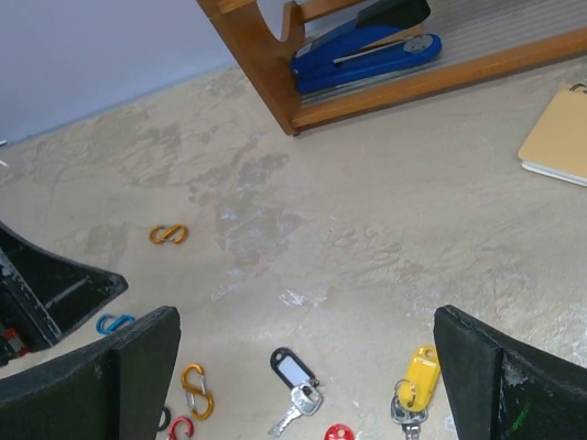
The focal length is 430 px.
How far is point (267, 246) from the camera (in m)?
0.42
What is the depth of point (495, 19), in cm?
42.3
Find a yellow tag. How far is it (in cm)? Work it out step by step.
Pixel: (415, 389)
Endpoints: (406, 372), (435, 383)
Size in the image = √((435 - 406)² + (383 - 372)²) = 31 px
Real size ≈ 2.1 cm
Depth = focal length · real size / size in the image = 430 · 2.1 / 31 = 29.1 cm
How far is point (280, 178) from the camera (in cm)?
45.0
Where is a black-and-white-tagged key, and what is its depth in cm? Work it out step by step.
Pixel: (305, 396)
Endpoints: (269, 435), (315, 388)
Size in the image = √((315 - 269)² + (435 - 388)²) = 66 px
Real size ≈ 5.2 cm
Depth = focal length · real size / size in the image = 430 · 5.2 / 66 = 33.9 cm
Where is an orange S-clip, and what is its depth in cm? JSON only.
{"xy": [189, 389], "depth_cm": 38.4}
